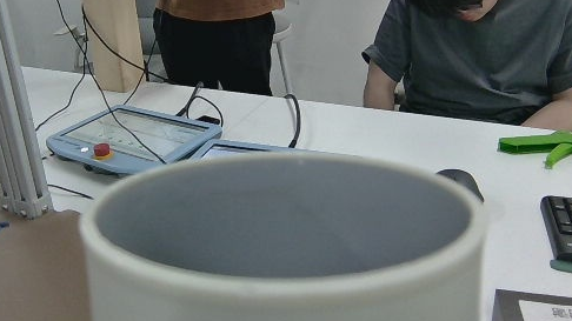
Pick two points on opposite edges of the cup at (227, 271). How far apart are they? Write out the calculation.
Physical span ≈ 9.0 cm
Endpoints: (87, 271), (479, 271)
Span in the image = 479 - 87 = 392 px
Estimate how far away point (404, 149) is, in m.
0.993
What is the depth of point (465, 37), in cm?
135.0
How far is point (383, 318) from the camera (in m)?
0.101
